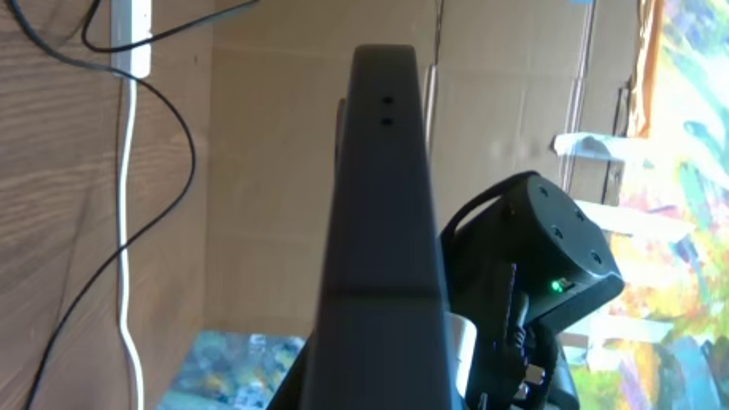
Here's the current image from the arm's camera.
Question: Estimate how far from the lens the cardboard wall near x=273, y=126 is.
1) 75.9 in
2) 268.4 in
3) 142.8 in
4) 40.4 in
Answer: 4) 40.4 in

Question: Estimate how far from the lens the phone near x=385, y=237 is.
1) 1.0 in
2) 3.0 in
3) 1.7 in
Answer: 2) 3.0 in

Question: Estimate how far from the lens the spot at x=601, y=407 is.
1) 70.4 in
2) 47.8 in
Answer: 2) 47.8 in

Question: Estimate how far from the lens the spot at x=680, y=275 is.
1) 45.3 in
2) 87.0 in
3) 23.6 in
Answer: 1) 45.3 in

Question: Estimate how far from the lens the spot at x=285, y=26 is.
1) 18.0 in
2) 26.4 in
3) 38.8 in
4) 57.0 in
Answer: 3) 38.8 in

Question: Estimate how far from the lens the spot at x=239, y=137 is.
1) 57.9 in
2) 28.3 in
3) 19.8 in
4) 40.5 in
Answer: 4) 40.5 in

